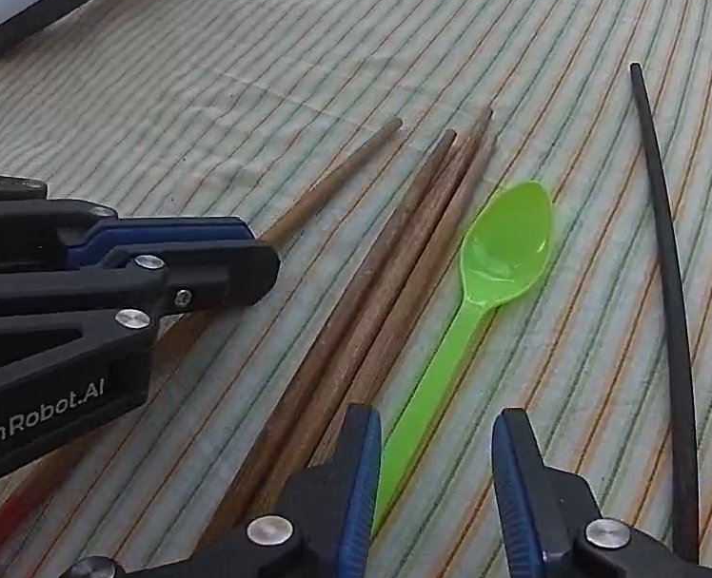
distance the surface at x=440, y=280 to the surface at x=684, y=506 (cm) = 9.2
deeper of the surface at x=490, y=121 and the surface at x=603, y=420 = surface at x=490, y=121
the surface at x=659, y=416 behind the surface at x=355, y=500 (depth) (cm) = 4.5
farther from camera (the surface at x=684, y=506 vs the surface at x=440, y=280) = surface at x=440, y=280
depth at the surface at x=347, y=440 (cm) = 10.8
